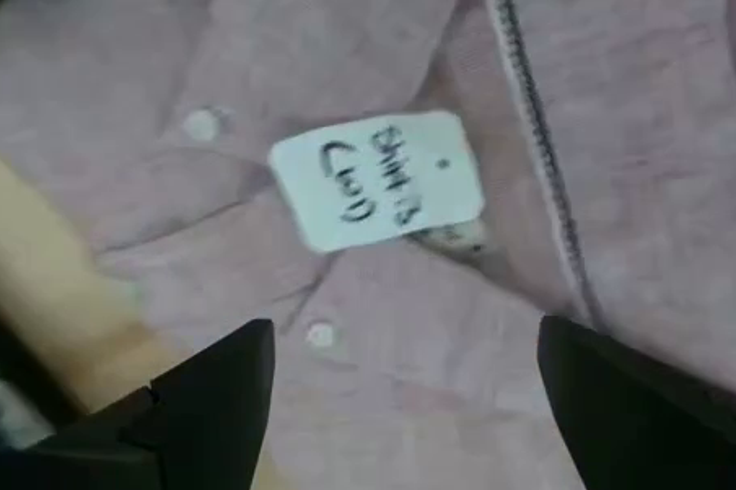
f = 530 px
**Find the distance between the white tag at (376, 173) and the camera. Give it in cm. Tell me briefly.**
From where the picture was taken, the white tag at (376, 173) is about 13.2cm away.

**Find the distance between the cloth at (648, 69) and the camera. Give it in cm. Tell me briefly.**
From where the picture was taken, the cloth at (648, 69) is about 11.5cm away.

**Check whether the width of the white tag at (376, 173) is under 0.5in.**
No

